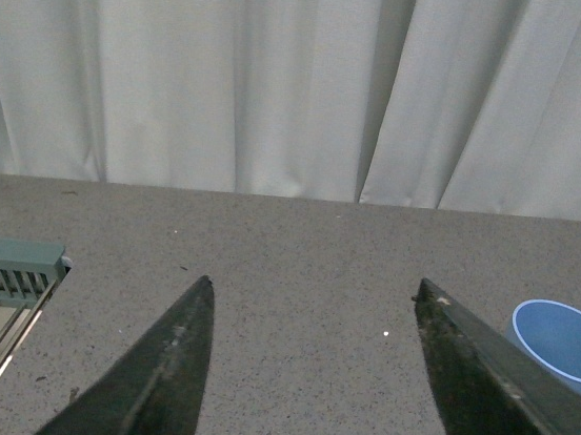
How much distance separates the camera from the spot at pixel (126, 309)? About 44.8 cm.
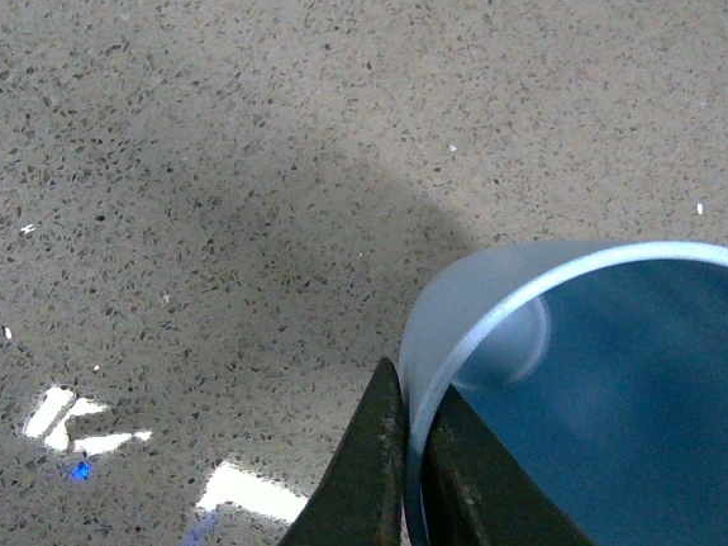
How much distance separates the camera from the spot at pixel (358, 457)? About 7.1 cm.
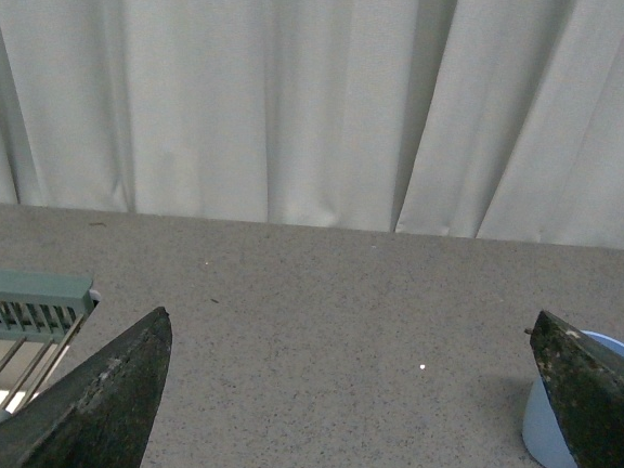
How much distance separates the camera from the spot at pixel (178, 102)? About 57.5 cm.
